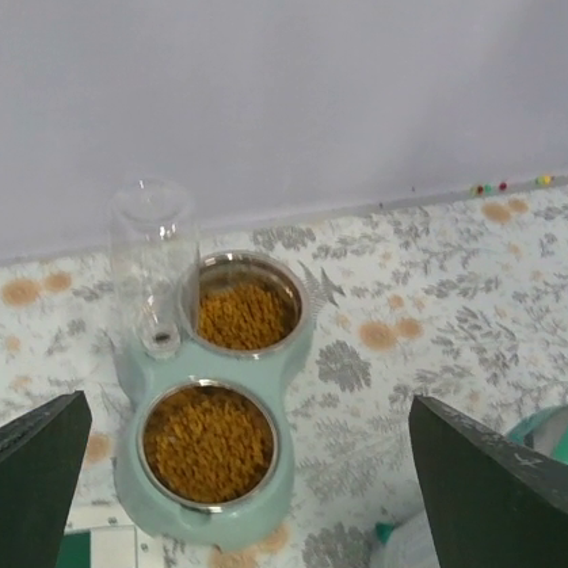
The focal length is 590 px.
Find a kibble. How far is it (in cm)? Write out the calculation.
Location: (206, 430)
Edges: (144, 445), (273, 445)
Size in the image = 273 - 144 = 129 px
Physical size ~ 11.2 cm
Distance from the camera = focal length * physical size / size in the image = 590 * 11.2 / 129 = 51.2 cm
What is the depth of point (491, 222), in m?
0.775
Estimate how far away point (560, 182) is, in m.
0.860
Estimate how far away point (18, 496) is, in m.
0.105
